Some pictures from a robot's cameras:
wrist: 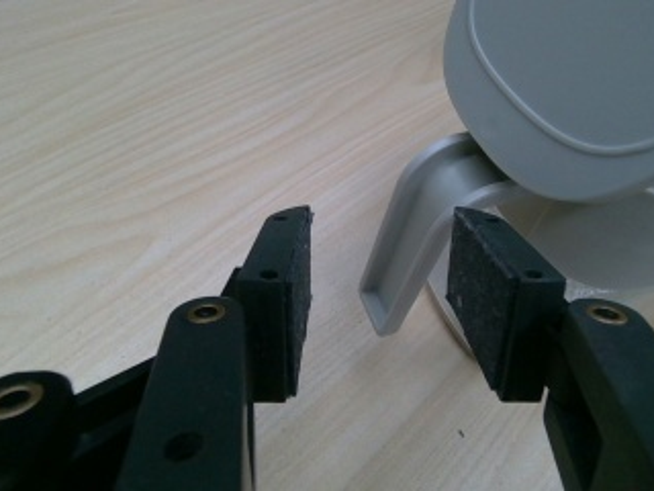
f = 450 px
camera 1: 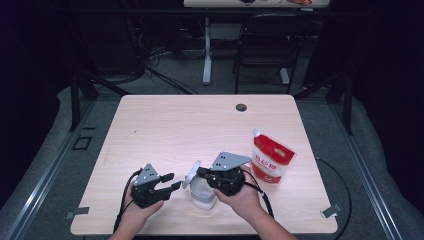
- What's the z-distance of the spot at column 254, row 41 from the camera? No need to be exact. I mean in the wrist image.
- 310 millimeters.
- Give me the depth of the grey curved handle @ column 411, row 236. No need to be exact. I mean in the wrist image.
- 121 millimeters.
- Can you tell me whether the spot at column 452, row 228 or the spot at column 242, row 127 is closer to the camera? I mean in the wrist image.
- The spot at column 452, row 228.
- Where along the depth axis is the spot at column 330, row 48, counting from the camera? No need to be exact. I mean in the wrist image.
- 314 millimeters.
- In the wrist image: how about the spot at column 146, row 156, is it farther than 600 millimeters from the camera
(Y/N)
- N.
